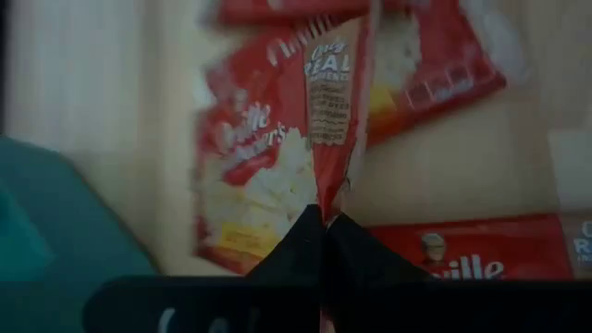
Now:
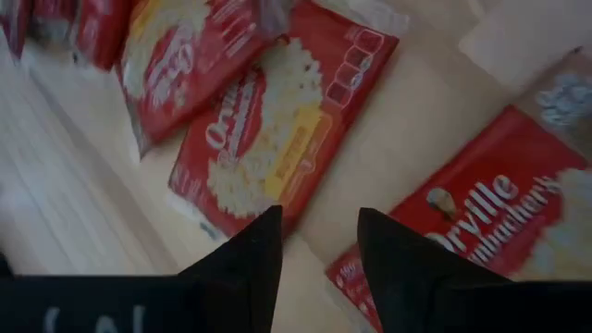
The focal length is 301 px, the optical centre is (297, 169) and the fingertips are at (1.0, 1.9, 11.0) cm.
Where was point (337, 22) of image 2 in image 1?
[462, 29]
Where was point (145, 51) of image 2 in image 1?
out of view
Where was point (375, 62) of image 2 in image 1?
[471, 90]
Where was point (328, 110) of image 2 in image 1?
[398, 103]
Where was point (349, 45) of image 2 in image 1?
[458, 59]
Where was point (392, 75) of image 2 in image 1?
[477, 110]
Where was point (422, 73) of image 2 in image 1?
[502, 126]
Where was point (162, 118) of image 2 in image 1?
[247, 3]
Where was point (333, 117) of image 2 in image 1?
[397, 111]
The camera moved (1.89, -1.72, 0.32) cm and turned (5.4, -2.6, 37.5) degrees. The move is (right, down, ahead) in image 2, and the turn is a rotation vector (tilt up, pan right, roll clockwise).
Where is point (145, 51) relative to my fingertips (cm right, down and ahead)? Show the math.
In image 1: out of view, so can't triangulate
Depth by eye ~ 21.6 cm
Right of the camera ~ -11.1 cm
Down from the camera ~ -8.6 cm
From the fingertips = (right, down, depth) - fingertips = (-11.1, -8.6, 21.6) - (1.0, 1.9, 11.0) = (-12.1, -10.5, 10.6) cm
Is that point where the fingertips would close? no
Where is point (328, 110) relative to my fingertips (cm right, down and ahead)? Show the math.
In image 1: (398, 103)
Lens distortion: small
Corrected for the turn = (398, 103) rotated by (-5.4, 2.6, -37.5) degrees = (358, 79)
Shift in y = 79 - 110 = -31 px
Pixels from centre = 79 - 169 = -90 px
Depth = (focal length * move down - pixels from centre * move ahead) / shift = (301 * (-1.72) - (-90) * 0.32) / (-31) = (-517.72 - (-28.8)) / (-31) = -488.92 / (-31) = 15.8 cm
Right of the camera = (x - centre x) * depth / focal length = (328 - 297) * 15.8 / 301 = 1.6 cm
Down from the camera = (y - centre y) * depth / focal length = (110 - 169) * 15.8 / 301 = -3.1 cm
From the fingertips = (right, down, depth) - fingertips = (1.6, -3.1, 15.8) - (1.0, 1.9, 11.0) = (0.6, -5.0, 4.8) cm
Is that point where the fingertips would close? no
